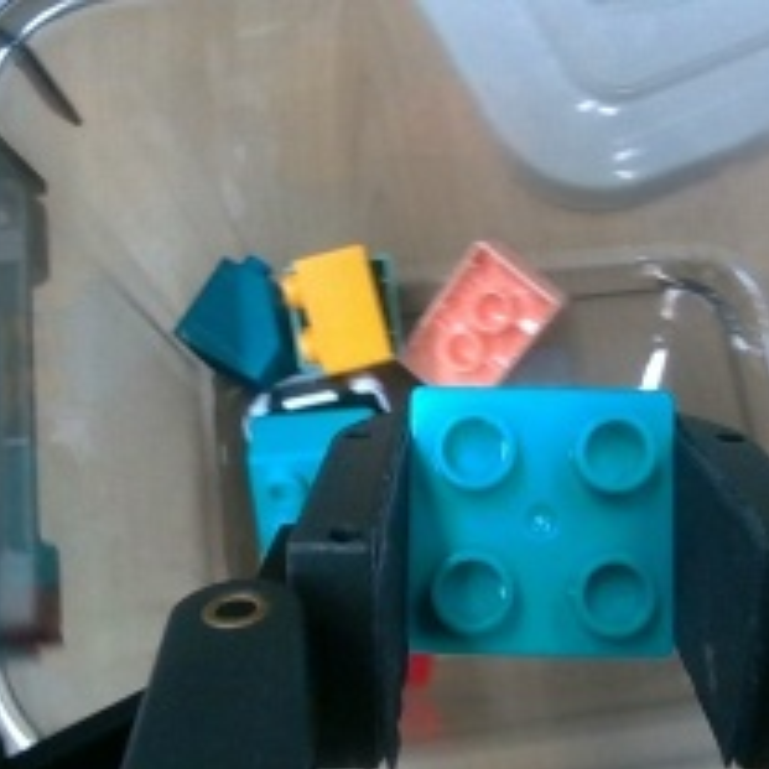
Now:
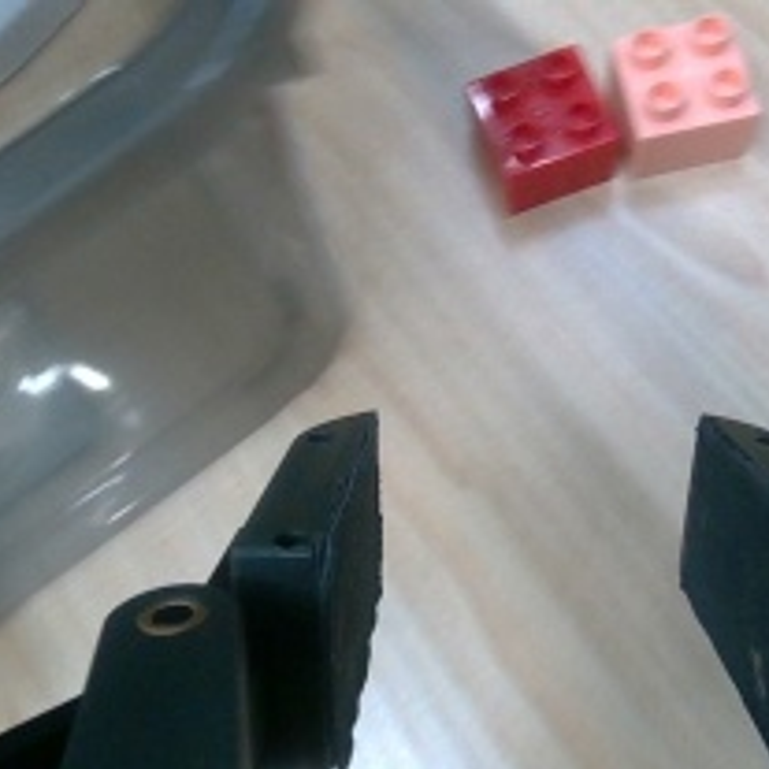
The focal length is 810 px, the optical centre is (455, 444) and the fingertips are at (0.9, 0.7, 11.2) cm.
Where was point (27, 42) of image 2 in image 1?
[694, 173]
